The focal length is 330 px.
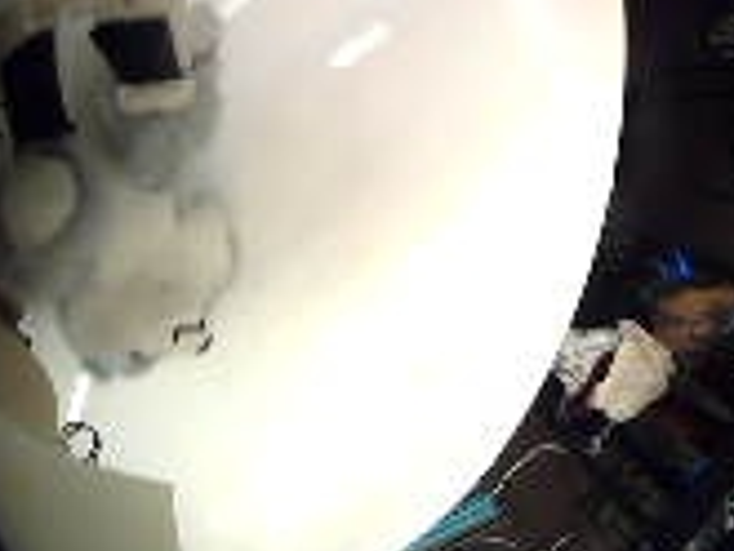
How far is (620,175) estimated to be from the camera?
91.5cm

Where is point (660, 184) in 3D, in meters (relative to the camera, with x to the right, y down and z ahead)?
(1.138, -0.358, 0.941)

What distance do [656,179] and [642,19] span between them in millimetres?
666

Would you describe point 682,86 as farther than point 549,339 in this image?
Yes

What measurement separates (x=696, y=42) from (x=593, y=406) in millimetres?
1623

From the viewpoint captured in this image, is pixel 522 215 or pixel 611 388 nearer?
pixel 522 215

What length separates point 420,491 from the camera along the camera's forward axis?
26.4 centimetres

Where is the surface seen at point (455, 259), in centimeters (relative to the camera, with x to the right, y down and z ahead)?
(5.1, -0.9, 19.2)

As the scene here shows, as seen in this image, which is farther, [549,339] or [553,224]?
[549,339]

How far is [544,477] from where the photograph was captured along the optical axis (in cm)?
155.6

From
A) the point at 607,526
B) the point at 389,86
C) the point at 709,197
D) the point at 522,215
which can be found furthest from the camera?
the point at 607,526

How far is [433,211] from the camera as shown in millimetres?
181

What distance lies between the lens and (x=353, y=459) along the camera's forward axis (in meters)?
0.241

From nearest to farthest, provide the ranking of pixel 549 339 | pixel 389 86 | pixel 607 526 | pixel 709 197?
pixel 389 86, pixel 549 339, pixel 709 197, pixel 607 526

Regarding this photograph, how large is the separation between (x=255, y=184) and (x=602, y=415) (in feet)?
4.535

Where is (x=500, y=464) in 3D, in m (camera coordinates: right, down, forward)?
(0.538, 0.912, 1.400)

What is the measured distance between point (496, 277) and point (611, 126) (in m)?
0.132

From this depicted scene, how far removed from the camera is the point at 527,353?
22.3 cm

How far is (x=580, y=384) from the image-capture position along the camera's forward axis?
952 millimetres

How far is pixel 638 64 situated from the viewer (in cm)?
77.3

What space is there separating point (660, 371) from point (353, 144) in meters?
1.320

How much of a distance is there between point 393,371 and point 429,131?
145 mm

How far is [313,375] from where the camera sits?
21.2 centimetres
